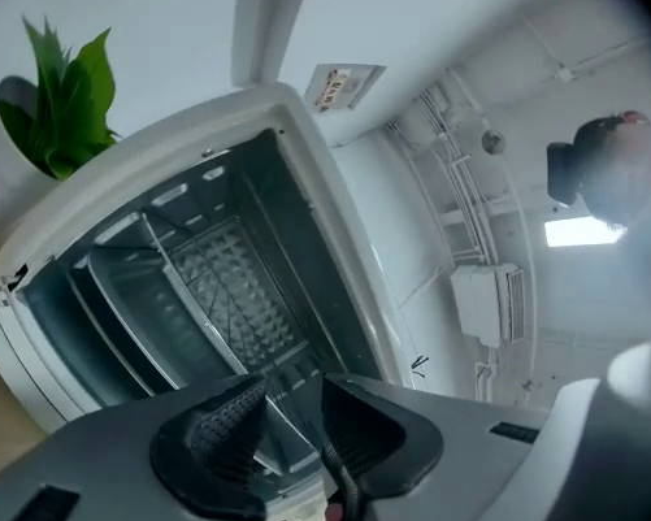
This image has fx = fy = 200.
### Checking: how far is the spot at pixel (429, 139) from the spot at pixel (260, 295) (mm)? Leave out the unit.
2299

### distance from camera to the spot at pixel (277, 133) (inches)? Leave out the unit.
5

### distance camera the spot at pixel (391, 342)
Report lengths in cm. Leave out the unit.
16

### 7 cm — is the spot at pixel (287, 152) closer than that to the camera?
No

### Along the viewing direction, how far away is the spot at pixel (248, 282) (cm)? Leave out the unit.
34

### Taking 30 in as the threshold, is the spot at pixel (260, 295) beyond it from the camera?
No

